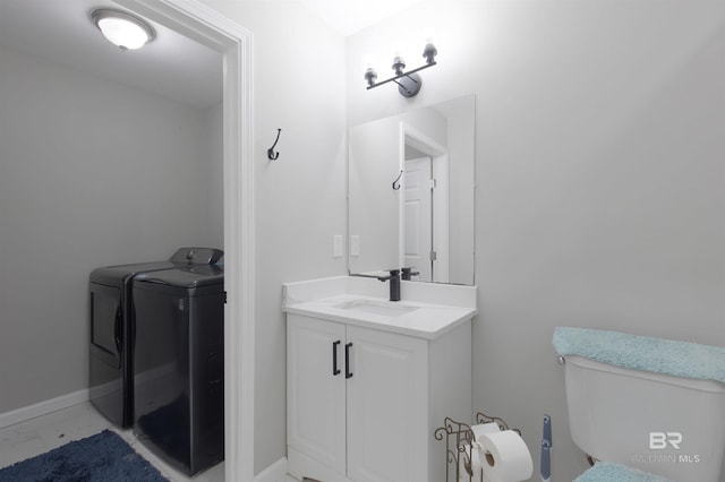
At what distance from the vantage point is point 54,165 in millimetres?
2260

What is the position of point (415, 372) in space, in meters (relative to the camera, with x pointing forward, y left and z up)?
(1.22, -0.20, -0.50)

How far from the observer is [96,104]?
2.44 metres

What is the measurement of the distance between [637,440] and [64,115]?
11.9 feet

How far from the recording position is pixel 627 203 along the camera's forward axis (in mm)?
1213

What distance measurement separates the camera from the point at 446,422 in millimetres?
1290

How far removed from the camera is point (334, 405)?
1455 millimetres

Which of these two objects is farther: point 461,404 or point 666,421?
point 461,404

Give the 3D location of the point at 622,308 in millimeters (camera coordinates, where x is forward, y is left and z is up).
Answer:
(1225, -995, -258)

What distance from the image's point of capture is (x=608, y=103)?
1241 millimetres

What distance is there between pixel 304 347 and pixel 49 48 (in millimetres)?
2550

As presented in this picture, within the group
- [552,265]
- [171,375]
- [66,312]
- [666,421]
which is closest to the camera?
[666,421]

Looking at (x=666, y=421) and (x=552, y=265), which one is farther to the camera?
(x=552, y=265)

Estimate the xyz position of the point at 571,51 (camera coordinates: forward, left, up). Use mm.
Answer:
(1320, -863, 783)

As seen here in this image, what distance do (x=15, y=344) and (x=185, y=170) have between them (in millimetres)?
1710

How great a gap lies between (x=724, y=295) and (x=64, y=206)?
11.8ft

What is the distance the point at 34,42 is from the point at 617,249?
340cm

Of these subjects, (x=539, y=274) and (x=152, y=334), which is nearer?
(x=539, y=274)

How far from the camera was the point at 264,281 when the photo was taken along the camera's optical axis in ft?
5.08

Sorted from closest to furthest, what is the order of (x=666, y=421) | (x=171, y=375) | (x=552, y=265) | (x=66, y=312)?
(x=666, y=421) → (x=552, y=265) → (x=171, y=375) → (x=66, y=312)

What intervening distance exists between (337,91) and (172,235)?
6.52 feet

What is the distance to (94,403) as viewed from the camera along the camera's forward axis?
2.32 metres

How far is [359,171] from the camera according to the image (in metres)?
1.98
